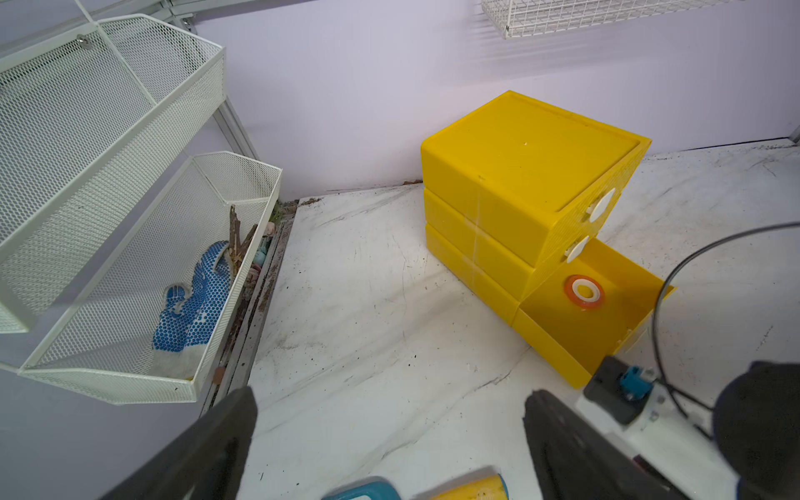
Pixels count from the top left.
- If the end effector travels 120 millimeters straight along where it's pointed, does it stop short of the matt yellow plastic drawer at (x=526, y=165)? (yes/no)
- Yes
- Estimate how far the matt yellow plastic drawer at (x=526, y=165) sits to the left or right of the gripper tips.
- Looks like 158 millimeters right.
